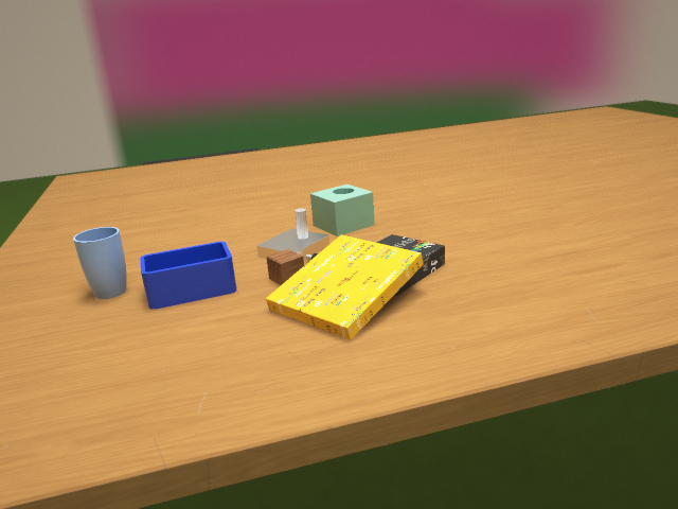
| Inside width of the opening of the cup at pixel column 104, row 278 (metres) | 0.042 metres |
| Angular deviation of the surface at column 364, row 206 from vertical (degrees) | 0° |
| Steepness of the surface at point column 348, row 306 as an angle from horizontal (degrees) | 13° |
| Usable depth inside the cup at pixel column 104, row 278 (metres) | 0.064 metres |
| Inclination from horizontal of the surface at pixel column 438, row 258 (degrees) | 89° |
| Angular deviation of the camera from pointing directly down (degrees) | 68° |
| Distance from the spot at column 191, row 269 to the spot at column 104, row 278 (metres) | 0.099 metres |
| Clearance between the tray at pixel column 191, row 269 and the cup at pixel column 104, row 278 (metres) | 0.020 metres |
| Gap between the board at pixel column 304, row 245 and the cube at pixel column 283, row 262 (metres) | 0.019 metres |
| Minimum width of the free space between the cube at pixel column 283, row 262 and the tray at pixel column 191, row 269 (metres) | 0.037 metres |
